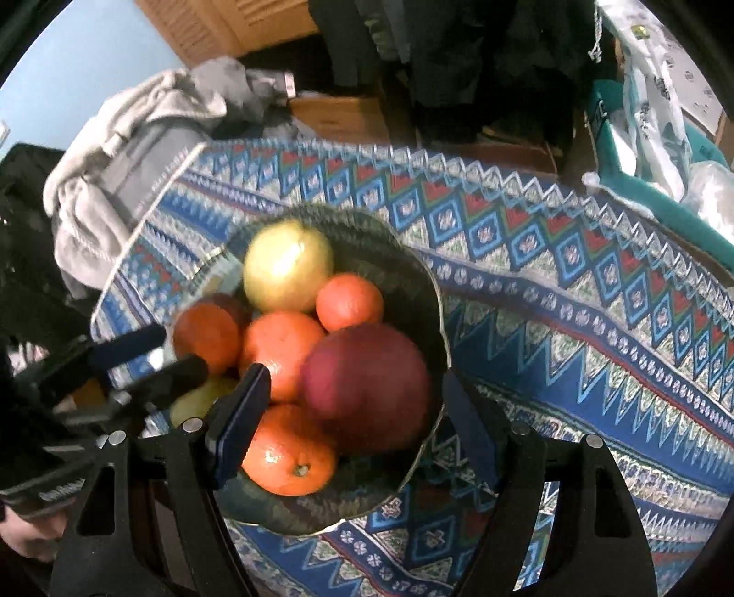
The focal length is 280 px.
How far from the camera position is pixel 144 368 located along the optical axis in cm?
26.7

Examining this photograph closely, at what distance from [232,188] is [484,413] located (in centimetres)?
36.5

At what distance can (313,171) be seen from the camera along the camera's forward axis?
27.6 centimetres

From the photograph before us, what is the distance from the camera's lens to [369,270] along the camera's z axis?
20.8cm

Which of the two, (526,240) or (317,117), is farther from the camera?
(317,117)

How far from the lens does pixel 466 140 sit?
1.859 feet

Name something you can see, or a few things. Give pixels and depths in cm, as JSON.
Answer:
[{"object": "red apple", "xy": [367, 386], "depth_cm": 11.6}]

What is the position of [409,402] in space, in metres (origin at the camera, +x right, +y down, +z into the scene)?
(0.024, 0.046, 0.115)

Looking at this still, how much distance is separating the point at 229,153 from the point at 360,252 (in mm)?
288

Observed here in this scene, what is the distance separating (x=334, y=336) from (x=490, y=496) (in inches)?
5.17

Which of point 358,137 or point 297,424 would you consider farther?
point 358,137

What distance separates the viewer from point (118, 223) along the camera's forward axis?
35.0cm

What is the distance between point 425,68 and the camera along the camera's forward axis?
0.291 metres

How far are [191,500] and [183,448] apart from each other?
0.020 m

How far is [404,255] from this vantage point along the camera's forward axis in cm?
17.1

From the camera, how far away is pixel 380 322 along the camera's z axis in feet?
0.620

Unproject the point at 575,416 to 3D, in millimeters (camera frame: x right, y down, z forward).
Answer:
(134, 73, 121)

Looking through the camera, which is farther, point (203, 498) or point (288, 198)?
point (288, 198)
